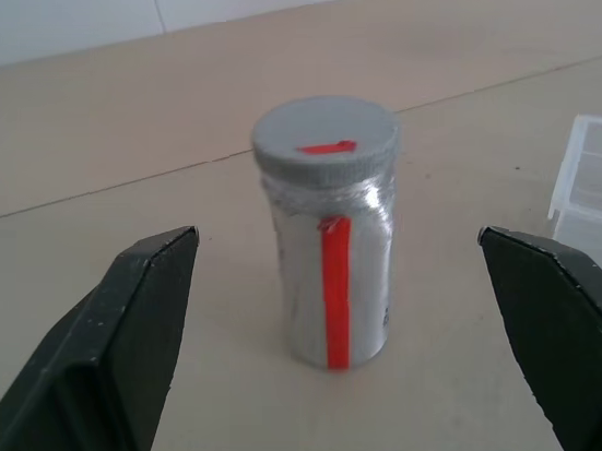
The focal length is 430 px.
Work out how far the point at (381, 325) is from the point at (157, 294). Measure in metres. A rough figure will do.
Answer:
0.14
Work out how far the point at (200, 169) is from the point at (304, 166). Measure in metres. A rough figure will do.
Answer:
0.22
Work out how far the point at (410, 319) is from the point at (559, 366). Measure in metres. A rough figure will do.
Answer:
0.15
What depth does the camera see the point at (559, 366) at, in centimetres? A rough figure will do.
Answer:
7
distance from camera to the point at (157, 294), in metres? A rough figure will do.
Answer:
0.08
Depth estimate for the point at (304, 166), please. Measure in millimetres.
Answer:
138
